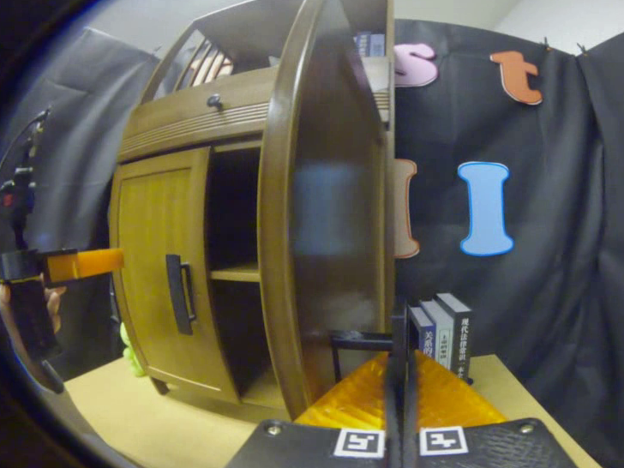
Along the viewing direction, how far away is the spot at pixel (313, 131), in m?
Around 0.110 m
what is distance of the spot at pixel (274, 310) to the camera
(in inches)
Around 3.8 in
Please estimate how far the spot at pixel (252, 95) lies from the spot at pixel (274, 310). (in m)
Around 0.422 m
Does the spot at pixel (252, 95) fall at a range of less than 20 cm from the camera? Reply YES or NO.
NO
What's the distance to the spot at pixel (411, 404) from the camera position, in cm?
Around 7.1 cm
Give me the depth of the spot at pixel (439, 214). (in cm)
Around 70.9 cm
